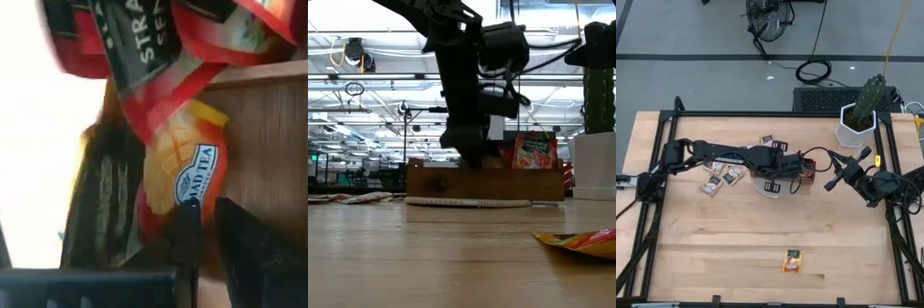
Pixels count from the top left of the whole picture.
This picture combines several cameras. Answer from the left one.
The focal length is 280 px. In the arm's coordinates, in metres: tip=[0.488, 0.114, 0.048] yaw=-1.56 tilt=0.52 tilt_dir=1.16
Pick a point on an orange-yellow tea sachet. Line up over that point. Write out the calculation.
Orange-yellow tea sachet: at (185, 171)
Going straight down, the gripper lands at: (238, 180)
Error right in the image ~ -0.004 m
Error up in the image ~ 0.015 m
Image right, in the arm's axes = (cos(yaw), sin(yaw)) = (cos(-1.56), sin(-1.56)) = (0.011, -1.000)
Image up, in the arm's axes = (-sin(yaw), cos(yaw)) = (1.000, 0.011)
Move = error right * image right + error up * image up = -0.004 * (0.011, -1.000) + 0.015 * (1.000, 0.011) = (0.015, 0.004) m
Goal = tip + move = (0.488, 0.114) + (0.015, 0.004) = (0.503, 0.118) m
Distance to move = sqrt(0.015**2 + 0.004**2) = 0.016 m
Lined up before moving (within 0.02 m)? 0.016 < 0.02, so yes
